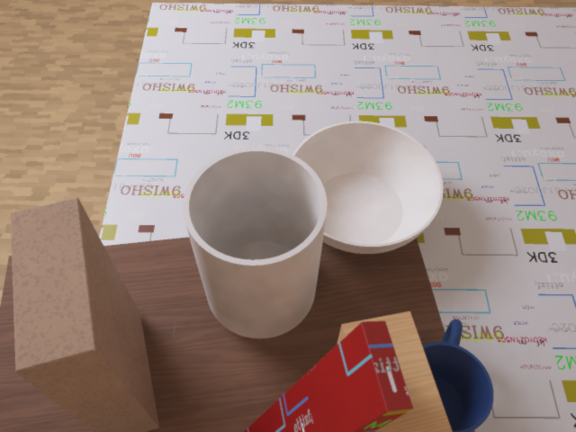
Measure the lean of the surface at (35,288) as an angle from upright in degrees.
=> 90°
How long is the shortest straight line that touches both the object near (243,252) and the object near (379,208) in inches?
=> 0.2 inches
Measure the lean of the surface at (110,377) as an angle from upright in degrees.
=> 0°
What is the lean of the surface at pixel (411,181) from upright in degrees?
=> 36°
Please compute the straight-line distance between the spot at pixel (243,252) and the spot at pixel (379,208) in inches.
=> 6.6 inches
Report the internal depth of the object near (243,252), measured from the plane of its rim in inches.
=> 6.1 inches
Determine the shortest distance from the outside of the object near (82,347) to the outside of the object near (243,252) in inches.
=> 2.7 inches
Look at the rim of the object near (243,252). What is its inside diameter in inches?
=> 4.3 inches
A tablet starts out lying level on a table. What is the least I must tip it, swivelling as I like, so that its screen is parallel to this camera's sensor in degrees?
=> 33°
